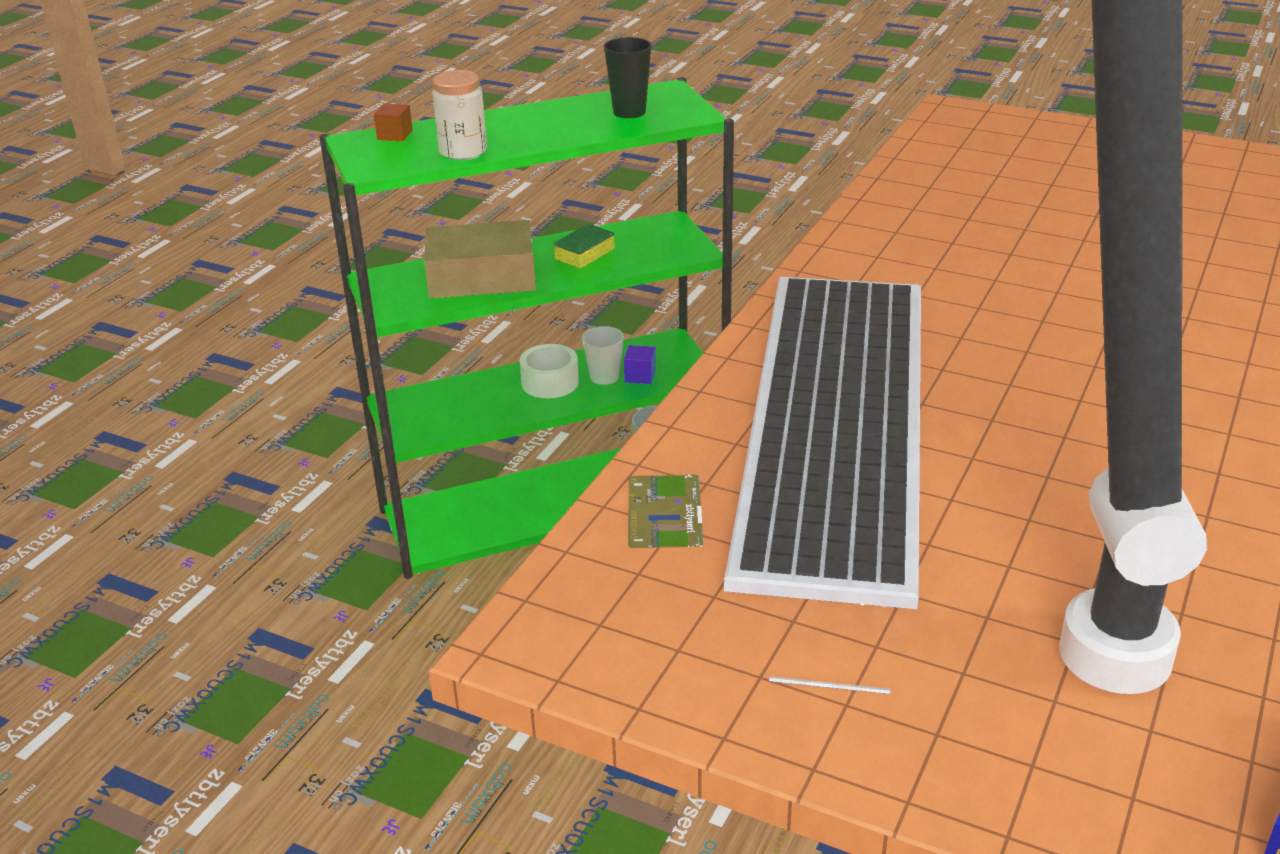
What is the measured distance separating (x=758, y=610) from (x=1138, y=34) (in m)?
0.45

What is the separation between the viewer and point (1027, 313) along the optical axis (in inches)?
49.77

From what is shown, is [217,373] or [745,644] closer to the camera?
[745,644]

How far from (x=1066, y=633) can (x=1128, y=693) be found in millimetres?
51

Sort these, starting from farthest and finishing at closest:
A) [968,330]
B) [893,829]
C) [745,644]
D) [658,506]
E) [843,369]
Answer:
[968,330]
[843,369]
[658,506]
[745,644]
[893,829]

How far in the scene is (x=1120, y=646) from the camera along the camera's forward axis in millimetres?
859

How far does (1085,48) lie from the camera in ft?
14.49

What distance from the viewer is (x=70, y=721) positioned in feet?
6.96

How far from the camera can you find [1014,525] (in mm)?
1014

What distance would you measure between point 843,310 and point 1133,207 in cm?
54.6

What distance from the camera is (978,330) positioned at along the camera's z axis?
1242 mm

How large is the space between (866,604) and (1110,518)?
0.18 metres

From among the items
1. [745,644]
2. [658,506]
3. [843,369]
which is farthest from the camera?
[843,369]

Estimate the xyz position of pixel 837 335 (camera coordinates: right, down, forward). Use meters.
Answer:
(0.170, -0.079, 1.207)

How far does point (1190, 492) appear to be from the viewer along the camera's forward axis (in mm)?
1042

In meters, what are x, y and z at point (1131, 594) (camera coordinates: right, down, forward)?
(0.296, 0.101, 0.844)

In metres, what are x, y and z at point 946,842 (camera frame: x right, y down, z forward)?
(0.171, 0.232, 0.784)

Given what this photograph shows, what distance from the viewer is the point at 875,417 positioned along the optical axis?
110.3 cm

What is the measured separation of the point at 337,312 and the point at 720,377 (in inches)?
82.57

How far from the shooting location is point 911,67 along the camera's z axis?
431.4 centimetres

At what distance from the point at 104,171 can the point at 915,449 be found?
325.8cm

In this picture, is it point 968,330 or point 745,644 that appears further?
point 968,330
